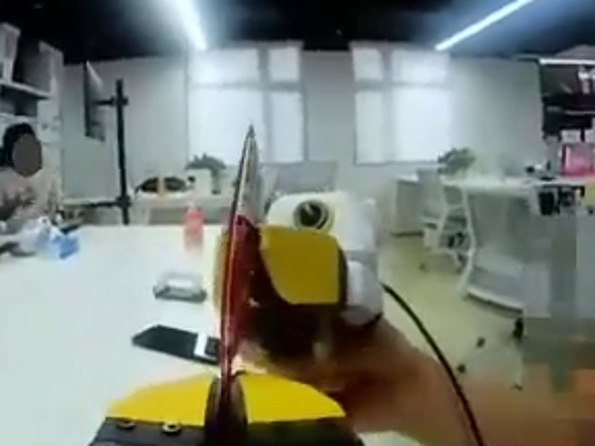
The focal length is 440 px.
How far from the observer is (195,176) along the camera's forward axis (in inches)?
136.58

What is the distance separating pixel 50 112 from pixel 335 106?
3.497 m

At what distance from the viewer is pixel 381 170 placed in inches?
218.17

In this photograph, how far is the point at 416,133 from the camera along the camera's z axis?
549.3cm

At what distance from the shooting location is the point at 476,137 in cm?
548.2

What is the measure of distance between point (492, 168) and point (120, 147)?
484.7 centimetres

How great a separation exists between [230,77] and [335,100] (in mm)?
1408

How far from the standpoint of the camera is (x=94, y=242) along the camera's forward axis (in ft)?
4.768

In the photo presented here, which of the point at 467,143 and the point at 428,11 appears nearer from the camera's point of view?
the point at 428,11

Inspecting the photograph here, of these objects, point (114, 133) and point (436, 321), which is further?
point (114, 133)

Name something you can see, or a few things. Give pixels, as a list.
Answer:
- coffee pouch (240,252)

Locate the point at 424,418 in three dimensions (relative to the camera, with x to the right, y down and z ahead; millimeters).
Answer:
(93, 140, 280)

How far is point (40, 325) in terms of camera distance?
0.681m

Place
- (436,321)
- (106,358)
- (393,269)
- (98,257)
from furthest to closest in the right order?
(393,269) > (436,321) > (98,257) > (106,358)

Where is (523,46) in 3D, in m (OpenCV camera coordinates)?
(3.242, -2.308, 5.126)

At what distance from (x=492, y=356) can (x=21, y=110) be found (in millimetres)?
4586

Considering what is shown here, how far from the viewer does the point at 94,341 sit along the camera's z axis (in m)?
0.646

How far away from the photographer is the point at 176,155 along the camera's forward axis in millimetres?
5337
